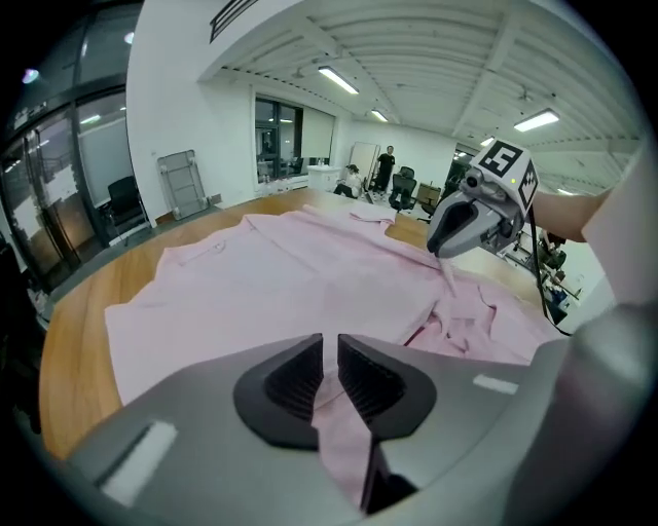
which one is more distant pixel (246, 291) or pixel (213, 352)
Pixel (246, 291) is the more distant one.
Checking: how far is pixel (186, 217) from my camera right now, in centimeters?
Around 213 centimetres.
Depth-wise, how much farther is pixel (283, 175) than pixel (392, 239), in centimeters?
By about 385 centimetres.
Estimate the distance between the camera and pixel (254, 153). Measure in centimeters.
286 centimetres from the camera.
i need the depth for pixel (241, 142)
Measure in centimeters.
Roughly 249 centimetres from the viewpoint.
